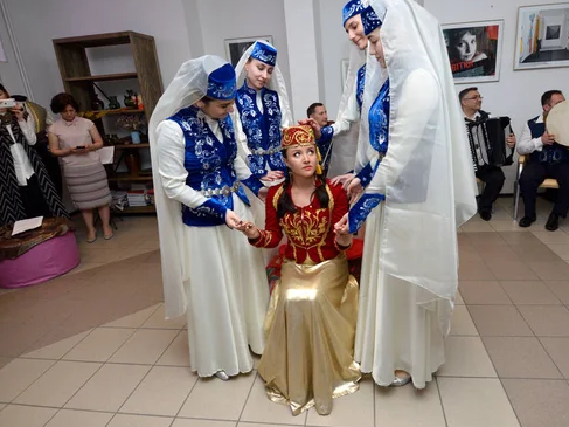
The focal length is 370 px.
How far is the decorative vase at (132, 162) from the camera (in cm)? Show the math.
Opposite edges: (132, 149), (133, 175)
Actual span ≈ 33.7 cm
Span in pixels = sqrt((133 - 132)^2 + (175 - 149)^2) = 26 px
Distance from the camera = focal length * actual span / span in pixels = 370 * 33.7 / 26 = 479.6 cm
